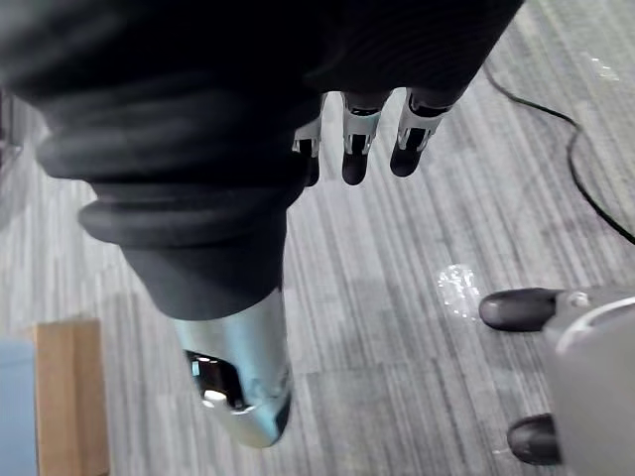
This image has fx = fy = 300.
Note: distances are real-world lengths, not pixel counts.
Q1. how far apart the spot at (561, 67) and the spot at (140, 362)
Reply in plain English.
A1. 1397 mm or so.

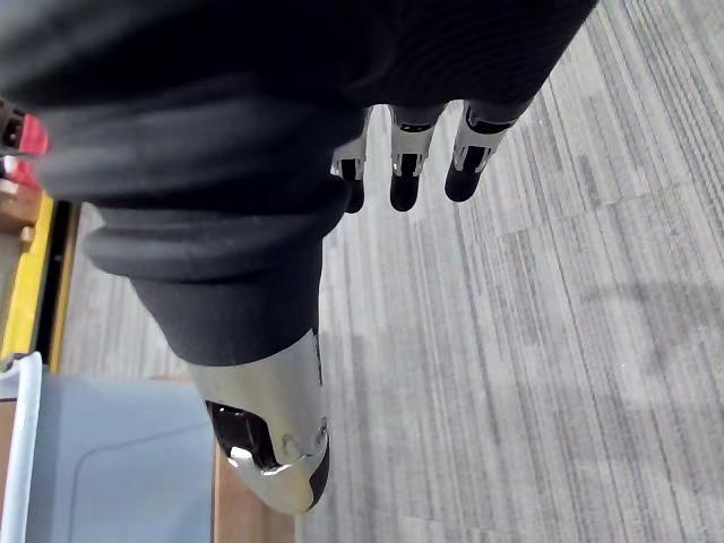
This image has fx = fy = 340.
Q2. how far apart the spot at (458, 308) and the spot at (457, 227)
Reply in plain English.
A2. 154 mm or so.

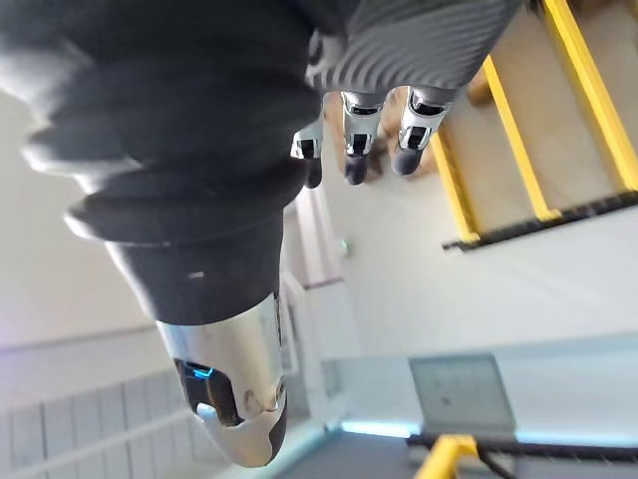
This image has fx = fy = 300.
Q3. how far apart the spot at (598, 355) and the spot at (125, 154)
Reply in plain English.
A3. 2425 mm or so.

